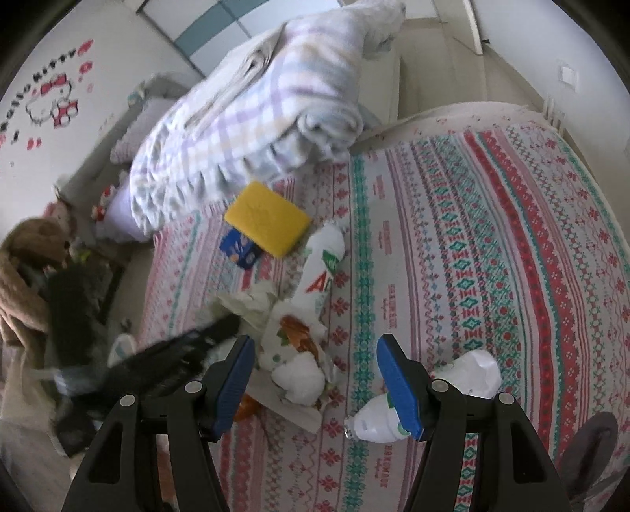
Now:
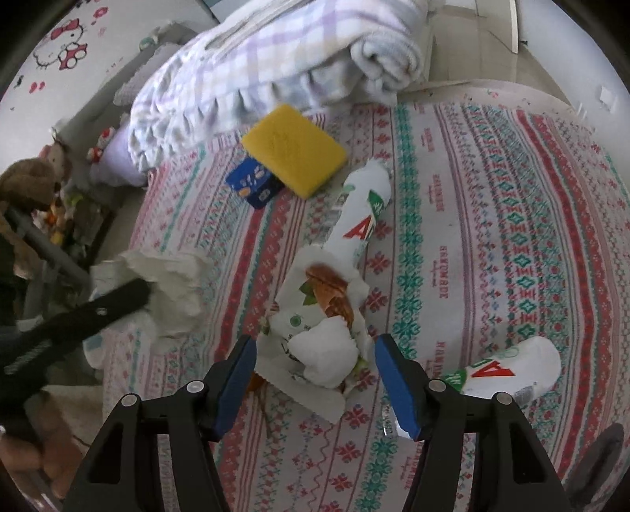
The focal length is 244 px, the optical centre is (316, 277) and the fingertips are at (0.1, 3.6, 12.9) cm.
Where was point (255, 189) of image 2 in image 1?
[242, 255]
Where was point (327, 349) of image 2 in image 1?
[300, 377]
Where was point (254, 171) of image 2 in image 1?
[240, 239]
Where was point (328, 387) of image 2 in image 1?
[306, 405]
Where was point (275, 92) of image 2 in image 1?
[248, 165]
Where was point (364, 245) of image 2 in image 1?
[324, 295]
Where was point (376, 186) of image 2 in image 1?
[330, 245]
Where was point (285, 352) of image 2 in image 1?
[272, 382]
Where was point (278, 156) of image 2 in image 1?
[254, 227]
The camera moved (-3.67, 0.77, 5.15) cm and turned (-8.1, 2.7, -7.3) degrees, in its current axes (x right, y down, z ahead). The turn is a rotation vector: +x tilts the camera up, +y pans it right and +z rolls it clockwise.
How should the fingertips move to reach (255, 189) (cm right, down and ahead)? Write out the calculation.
Match in image 1: (242, 255)
Lens distortion: small
With the camera's turn undone = (242, 255) rotated by (8.1, -2.7, 7.3) degrees = (233, 209)
Disparity in x = 233 - 255 = -22 px
Pixels from centre = 233 - 316 = -83 px
Depth = (focal length * move right - pixels from centre * move ahead) / disparity = (244 * (-3.67) - (-83) * 5.15) / (-22) = (-895.48 - (-427.45)) / (-22) = -468.03 / (-22) = 21.3 cm
Right of the camera ~ -5.8 cm
Down from the camera ~ -8.2 cm
From the fingertips = (right, down, depth) - fingertips = (-5.8, -8.2, 21.3) - (0.1, 3.6, 12.9) = (-5.9, -11.8, 8.4) cm
Between the fingers? no
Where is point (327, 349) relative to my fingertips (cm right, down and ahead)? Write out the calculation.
Match in image 1: (300, 377)
Lens distortion: too large to triangulate
Depth ~ 13.2 cm
Right of the camera ~ 0.6 cm
Down from the camera ~ 4.1 cm
From the fingertips = (right, down, depth) - fingertips = (0.6, 4.1, 13.2) - (0.1, 3.6, 12.9) = (0.5, 0.5, 0.3) cm
Between the fingers? yes
